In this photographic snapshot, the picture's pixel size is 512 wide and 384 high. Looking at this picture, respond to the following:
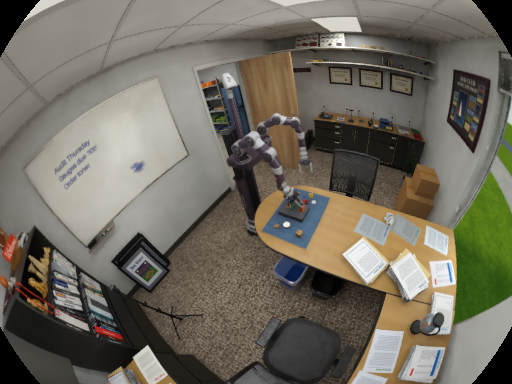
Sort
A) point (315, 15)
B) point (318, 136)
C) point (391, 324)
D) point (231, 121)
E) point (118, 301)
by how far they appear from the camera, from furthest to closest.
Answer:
point (231, 121) > point (318, 136) > point (118, 301) > point (315, 15) > point (391, 324)

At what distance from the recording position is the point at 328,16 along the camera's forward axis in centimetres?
108.7

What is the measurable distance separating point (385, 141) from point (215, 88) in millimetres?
4567

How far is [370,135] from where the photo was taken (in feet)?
8.24

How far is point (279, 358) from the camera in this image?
76.5cm

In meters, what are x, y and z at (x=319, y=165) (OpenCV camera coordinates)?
(1.195, -0.499, 3.106)

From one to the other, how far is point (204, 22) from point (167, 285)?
116.00 inches

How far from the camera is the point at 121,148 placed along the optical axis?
137.5 cm

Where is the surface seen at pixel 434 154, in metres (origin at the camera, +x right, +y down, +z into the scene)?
(2.600, -0.546, 1.535)

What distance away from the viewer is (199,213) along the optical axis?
8.382 feet

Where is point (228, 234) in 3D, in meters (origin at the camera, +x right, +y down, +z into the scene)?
(-0.380, 0.588, 2.342)

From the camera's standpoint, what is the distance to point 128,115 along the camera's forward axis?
132.6 cm

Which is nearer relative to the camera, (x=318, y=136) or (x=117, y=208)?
(x=117, y=208)

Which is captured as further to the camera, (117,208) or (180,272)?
(180,272)

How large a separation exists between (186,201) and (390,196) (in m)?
3.10

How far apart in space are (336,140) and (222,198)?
7.853 ft

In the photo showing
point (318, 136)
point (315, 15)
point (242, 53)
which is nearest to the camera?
point (315, 15)

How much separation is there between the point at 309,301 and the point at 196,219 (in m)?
1.93

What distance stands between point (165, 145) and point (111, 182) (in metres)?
0.76

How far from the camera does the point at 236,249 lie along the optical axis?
2136 mm

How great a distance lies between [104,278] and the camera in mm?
1377

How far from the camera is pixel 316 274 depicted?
137.7 cm
